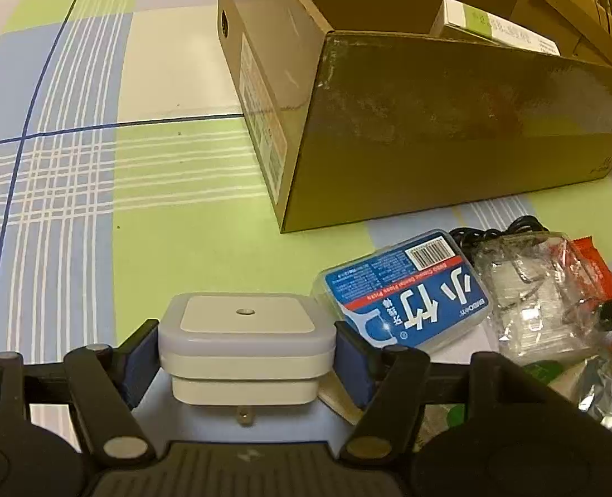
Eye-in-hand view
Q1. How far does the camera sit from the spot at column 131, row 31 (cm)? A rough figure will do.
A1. The spot at column 131, row 31 sits about 29 centimeters away.

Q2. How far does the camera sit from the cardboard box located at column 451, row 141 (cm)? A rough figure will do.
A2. The cardboard box located at column 451, row 141 sits about 18 centimeters away.

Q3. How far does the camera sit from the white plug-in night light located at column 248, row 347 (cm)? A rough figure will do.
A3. The white plug-in night light located at column 248, row 347 sits about 11 centimeters away.

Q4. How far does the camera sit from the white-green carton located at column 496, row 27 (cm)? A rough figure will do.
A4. The white-green carton located at column 496, row 27 sits about 16 centimeters away.

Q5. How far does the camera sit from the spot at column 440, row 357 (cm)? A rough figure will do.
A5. The spot at column 440, row 357 sits about 19 centimeters away.

